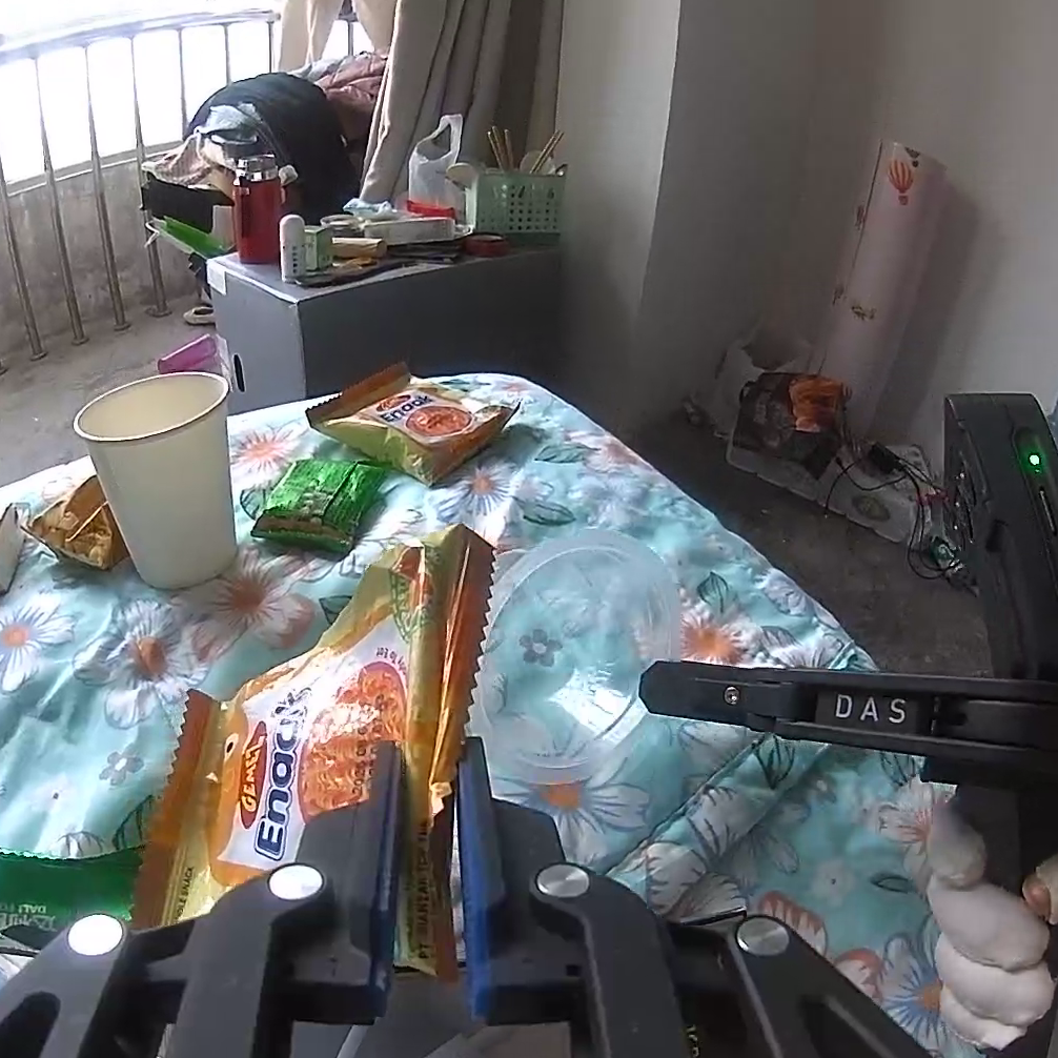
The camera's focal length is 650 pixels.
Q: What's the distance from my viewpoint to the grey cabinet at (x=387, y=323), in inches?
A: about 36.7 inches
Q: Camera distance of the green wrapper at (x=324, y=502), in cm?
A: about 31.3 centimeters
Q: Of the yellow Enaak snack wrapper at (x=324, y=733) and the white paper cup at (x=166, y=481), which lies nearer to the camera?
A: the yellow Enaak snack wrapper
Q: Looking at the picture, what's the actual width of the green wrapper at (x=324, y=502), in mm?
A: about 53 millimeters
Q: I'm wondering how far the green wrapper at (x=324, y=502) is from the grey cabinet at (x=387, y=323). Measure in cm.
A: about 72.6 centimeters
